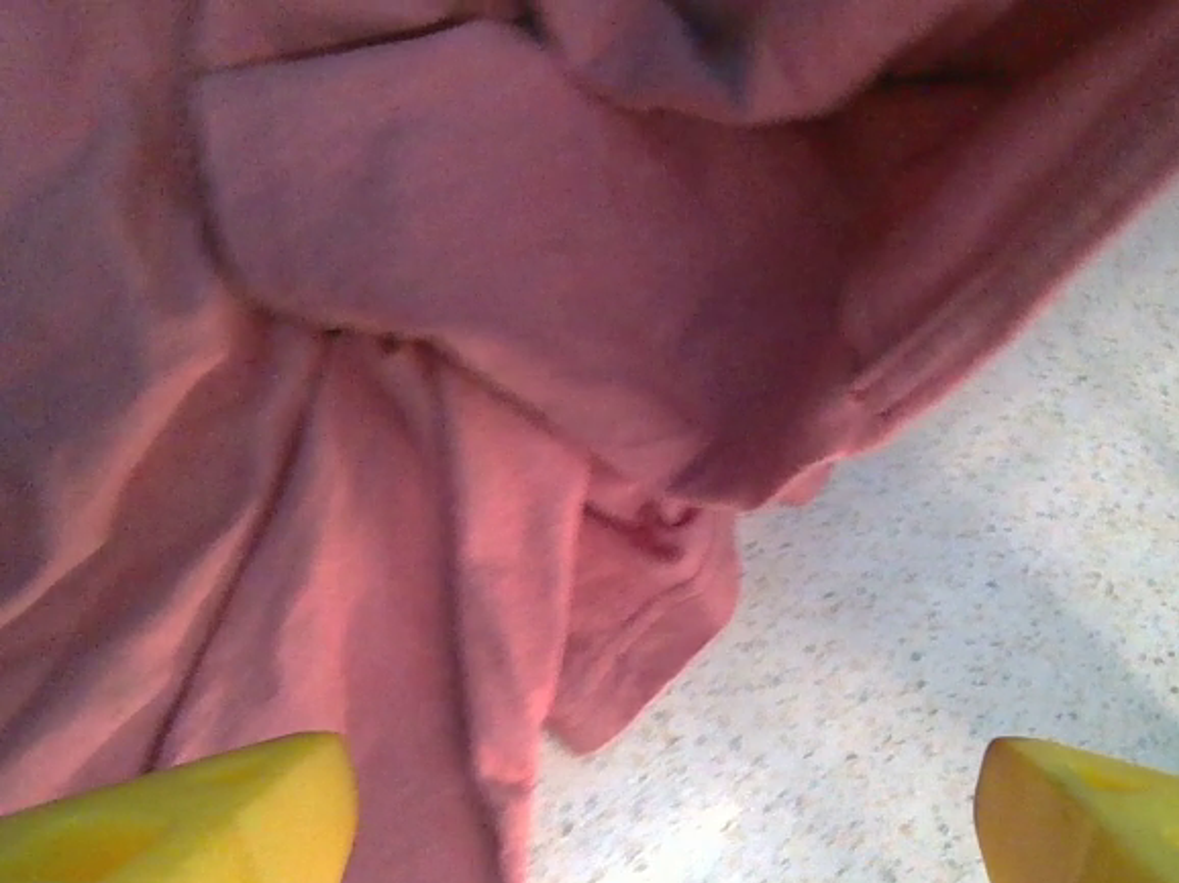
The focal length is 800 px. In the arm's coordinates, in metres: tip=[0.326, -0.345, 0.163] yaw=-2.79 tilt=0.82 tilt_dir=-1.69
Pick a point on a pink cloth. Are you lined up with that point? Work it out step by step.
Pink cloth: at (423, 317)
Where the gripper would land if lowered straight down: (439, 723)
Offset right in the image ≈ -0.018 m
Offset up in the image ≈ 0.100 m
Image right, in the arm's axes = (cos(yaw), sin(yaw)) = (cos(-2.79), sin(-2.79)) = (-0.939, -0.344)
Image up, in the arm's axes = (-sin(yaw), cos(yaw)) = (0.344, -0.939)
Move = offset right * image right + offset up * image up = -0.018 * (-0.939, -0.344) + 0.100 * (0.344, -0.939) = (0.051, -0.088) m
Target = tip + move = (0.326, -0.345) + (0.051, -0.088) = (0.377, -0.433) m
Distance to move = sqrt(0.051^2 + (-0.088)^2) = 0.102 m
Lined up (within 0.02 m)? 0.102 >= 0.02, so no
